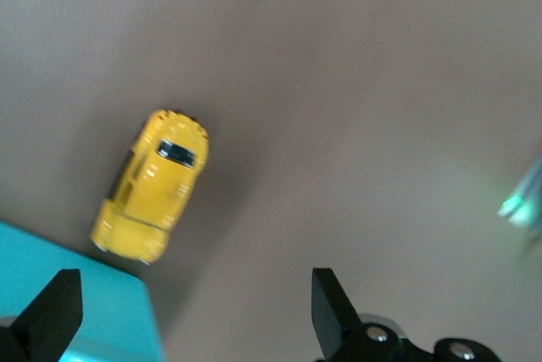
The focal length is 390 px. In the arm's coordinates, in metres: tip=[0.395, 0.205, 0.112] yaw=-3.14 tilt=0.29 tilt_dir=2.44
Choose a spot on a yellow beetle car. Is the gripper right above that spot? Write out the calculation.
Yellow beetle car: at (145, 201)
Spot straight below the gripper: (175, 194)
Gap right in the picture ≈ -0.018 m
Gap up in the picture ≈ -0.002 m
Picture right, in the arm's axes = (cos(yaw), sin(yaw)) = (cos(-3.14), sin(-3.14)) = (-1.000, -0.002)
Picture up, in the arm's axes = (-sin(yaw), cos(yaw)) = (0.002, -1.000)
Move = gap right * picture right + gap up * picture up = -0.018 * (-1.000, -0.002) + (-0.002) * (0.002, -1.000) = (0.018, 0.002) m
Target = tip + move = (0.395, 0.205) + (0.018, 0.002) = (0.413, 0.207) m
Distance to move = sqrt(0.018^2 + 0.002^2) = 0.018 m
Lined up (within 0.02 m)? 0.018 < 0.02, so yes
